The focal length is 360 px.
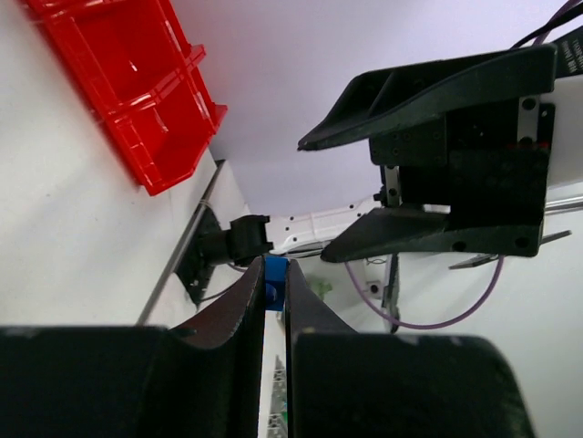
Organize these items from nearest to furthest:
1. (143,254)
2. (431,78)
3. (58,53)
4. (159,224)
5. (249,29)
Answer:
(431,78), (58,53), (143,254), (159,224), (249,29)

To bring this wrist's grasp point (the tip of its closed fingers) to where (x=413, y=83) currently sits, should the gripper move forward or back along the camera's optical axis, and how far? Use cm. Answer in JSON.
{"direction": "forward", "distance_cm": 5.3}

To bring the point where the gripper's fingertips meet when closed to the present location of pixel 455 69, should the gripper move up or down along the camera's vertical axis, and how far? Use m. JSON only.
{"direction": "up", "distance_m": 0.098}

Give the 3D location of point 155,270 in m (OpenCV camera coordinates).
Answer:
(-0.201, 0.073, 0.530)

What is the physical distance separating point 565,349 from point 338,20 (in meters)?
1.26

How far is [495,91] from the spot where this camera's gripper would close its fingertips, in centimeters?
13.3

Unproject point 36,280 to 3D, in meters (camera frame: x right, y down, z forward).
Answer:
(-0.247, 0.058, 0.343)

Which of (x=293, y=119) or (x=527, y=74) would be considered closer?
(x=527, y=74)

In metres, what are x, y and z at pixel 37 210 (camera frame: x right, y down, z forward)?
(-0.257, -0.011, 0.359)

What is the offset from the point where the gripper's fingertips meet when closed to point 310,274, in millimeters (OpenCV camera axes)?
(70, 153, 1007)

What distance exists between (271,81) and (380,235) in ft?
2.08

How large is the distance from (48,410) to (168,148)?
0.63 m

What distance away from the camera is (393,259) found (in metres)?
0.80

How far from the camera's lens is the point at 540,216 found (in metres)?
0.20

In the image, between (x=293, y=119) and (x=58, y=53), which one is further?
(x=293, y=119)

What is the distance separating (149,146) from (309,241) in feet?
0.99

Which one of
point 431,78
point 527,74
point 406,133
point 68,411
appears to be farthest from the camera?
point 406,133

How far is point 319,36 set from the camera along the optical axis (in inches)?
27.55

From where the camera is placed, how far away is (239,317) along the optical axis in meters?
0.09

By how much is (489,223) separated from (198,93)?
0.52 m

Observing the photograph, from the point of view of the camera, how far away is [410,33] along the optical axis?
68.8 centimetres

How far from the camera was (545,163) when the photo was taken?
0.18 metres

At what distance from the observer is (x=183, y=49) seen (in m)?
0.68

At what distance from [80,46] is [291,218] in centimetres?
37.1

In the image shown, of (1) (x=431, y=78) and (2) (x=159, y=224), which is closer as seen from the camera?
(1) (x=431, y=78)

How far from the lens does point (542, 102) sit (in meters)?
0.18

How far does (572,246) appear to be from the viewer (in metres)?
0.93
